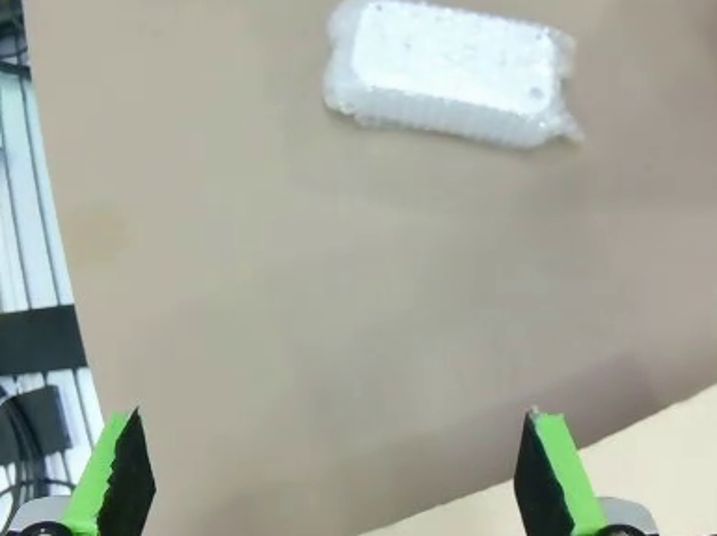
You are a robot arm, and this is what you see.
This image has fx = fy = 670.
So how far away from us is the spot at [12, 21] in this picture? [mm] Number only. 626
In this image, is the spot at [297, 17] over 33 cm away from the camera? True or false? True.
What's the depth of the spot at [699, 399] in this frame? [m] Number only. 0.301
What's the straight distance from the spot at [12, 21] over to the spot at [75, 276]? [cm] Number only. 37.3
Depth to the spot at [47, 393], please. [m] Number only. 0.552
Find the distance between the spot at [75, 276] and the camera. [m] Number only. 0.441
